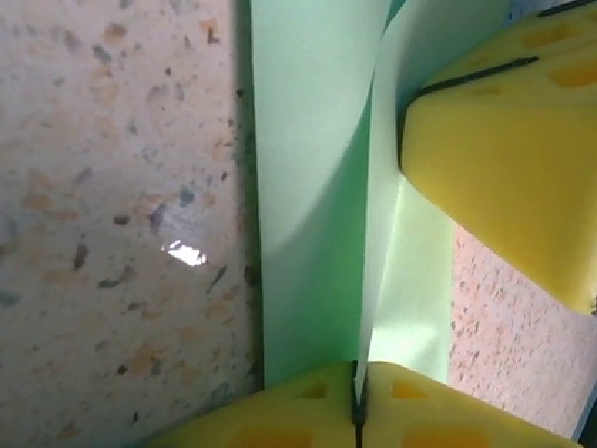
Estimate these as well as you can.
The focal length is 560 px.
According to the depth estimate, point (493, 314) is 17 cm from the camera.
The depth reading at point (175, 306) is 7 cm.
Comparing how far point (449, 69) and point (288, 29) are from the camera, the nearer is point (288, 29).
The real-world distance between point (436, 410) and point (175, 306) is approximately 4 cm.
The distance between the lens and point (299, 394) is 8 cm.
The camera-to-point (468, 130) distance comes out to 8 cm.
